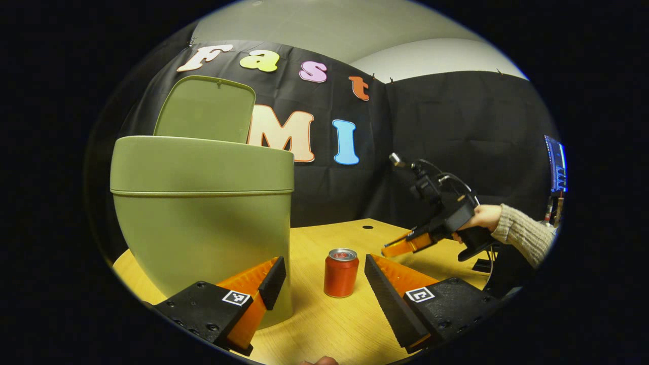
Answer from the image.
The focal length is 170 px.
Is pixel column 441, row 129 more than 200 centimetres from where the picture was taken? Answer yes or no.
no

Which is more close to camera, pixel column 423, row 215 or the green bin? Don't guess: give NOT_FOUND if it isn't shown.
the green bin

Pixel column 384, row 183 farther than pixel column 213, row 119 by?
78.8 centimetres

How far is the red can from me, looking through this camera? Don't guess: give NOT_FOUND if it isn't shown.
22.0 centimetres

